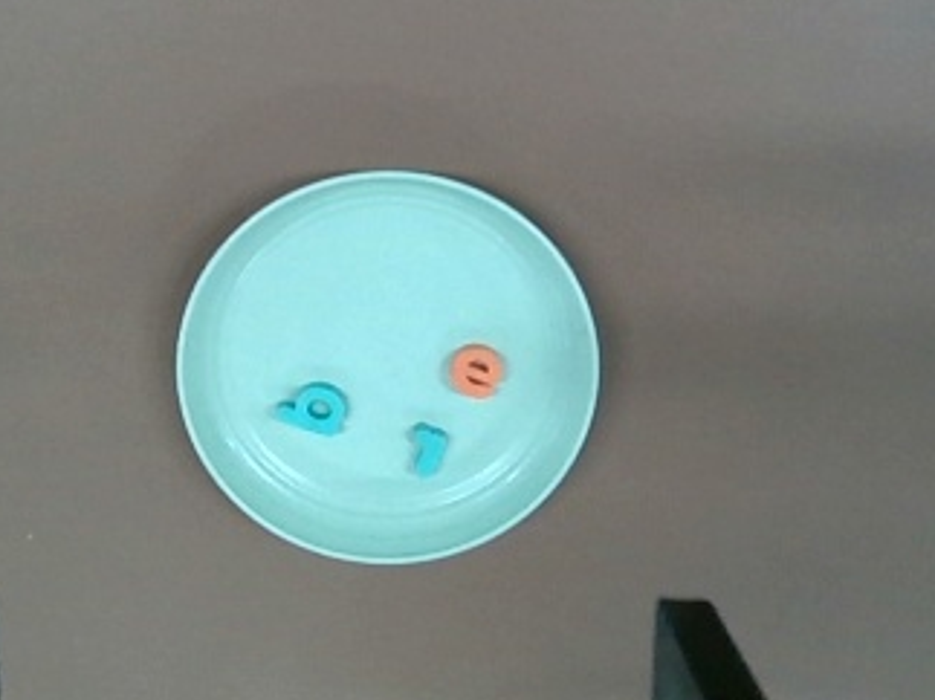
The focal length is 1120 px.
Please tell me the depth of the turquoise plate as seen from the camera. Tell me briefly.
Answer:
546 mm.
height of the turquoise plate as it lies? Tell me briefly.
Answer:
It's 17 mm tall.
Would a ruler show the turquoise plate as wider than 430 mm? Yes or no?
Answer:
no
